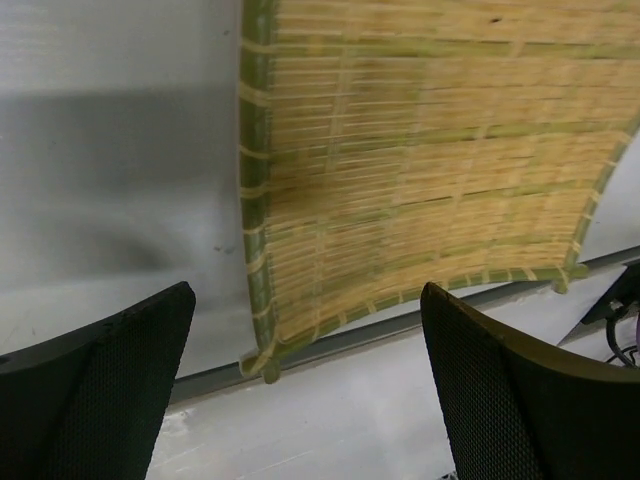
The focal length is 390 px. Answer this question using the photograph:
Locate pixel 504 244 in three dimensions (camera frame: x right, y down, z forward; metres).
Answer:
(0.109, 0.000, 0.231)

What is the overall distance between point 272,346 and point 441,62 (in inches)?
5.42

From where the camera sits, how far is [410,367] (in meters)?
0.29

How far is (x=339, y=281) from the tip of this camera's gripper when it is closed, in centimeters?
4.4

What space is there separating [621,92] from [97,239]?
0.796 ft

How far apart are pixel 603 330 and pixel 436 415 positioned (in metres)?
0.23

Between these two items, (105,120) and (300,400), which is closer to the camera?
(105,120)

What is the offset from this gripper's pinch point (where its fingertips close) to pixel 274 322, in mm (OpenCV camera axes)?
(-15, 20, 31)

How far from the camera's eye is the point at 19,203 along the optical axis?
11.6 centimetres

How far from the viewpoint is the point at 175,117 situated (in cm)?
11.8

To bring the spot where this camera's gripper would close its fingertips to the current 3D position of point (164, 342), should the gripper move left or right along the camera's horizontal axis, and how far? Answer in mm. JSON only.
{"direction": "left", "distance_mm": 42}

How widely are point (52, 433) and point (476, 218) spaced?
0.20 m

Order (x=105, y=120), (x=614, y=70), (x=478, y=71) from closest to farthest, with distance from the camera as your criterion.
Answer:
1. (x=105, y=120)
2. (x=478, y=71)
3. (x=614, y=70)

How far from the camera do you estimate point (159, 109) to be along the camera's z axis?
0.377 ft

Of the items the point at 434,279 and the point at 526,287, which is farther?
the point at 526,287

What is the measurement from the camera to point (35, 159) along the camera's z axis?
0.362 ft

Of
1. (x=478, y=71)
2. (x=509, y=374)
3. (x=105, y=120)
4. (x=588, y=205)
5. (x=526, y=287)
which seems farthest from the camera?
(x=526, y=287)

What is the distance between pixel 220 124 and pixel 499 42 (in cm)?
10.7

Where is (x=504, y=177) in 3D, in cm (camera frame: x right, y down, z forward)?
(9.2, -3.3, 19.5)

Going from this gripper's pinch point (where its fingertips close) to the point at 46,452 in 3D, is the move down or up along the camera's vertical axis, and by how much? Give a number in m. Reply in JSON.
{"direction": "down", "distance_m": 0.021}

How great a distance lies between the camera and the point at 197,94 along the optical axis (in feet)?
0.38

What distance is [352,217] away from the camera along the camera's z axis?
171 mm

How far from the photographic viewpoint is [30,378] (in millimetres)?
66

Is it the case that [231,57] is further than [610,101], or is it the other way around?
[610,101]

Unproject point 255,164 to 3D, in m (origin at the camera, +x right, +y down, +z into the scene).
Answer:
(-0.022, -0.027, 0.134)

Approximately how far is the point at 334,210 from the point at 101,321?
95 mm

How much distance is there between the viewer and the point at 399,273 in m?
0.21
